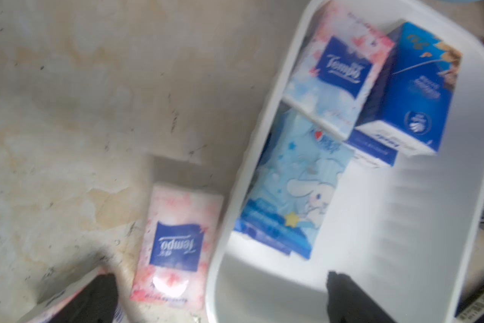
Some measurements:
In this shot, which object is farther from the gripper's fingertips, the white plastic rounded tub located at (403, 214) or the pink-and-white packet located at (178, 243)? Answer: the white plastic rounded tub
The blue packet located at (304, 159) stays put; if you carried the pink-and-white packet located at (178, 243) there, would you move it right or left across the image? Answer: right
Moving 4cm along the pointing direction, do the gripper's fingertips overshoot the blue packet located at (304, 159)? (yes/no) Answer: no
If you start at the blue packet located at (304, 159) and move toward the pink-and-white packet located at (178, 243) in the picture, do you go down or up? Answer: down
